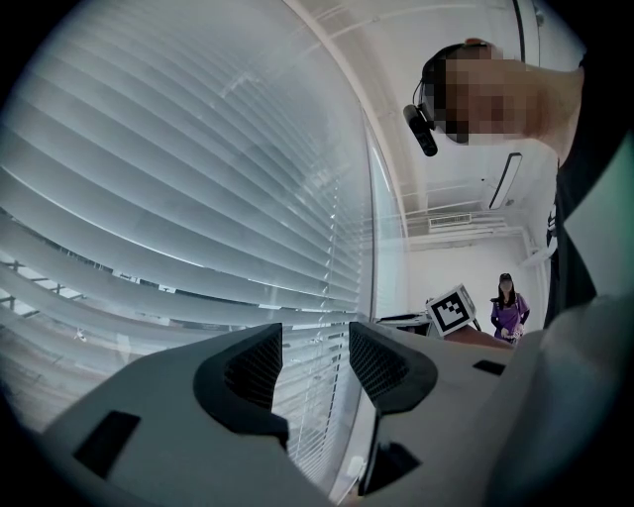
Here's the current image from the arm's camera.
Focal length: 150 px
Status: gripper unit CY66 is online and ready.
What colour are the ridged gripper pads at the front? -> The ridged gripper pads are black.
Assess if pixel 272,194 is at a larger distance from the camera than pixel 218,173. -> yes
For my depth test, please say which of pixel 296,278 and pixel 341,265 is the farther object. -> Farther: pixel 341,265
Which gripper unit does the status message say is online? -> The status message says gripper unit CY66 is online.
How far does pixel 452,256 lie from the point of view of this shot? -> That's 101.8 in.
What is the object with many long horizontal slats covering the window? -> Window blinds
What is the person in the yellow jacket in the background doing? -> The person in the background is wearing purple, not yellow, and appears to be just standing there.
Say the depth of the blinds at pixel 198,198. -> Its depth is about 3.6 in.
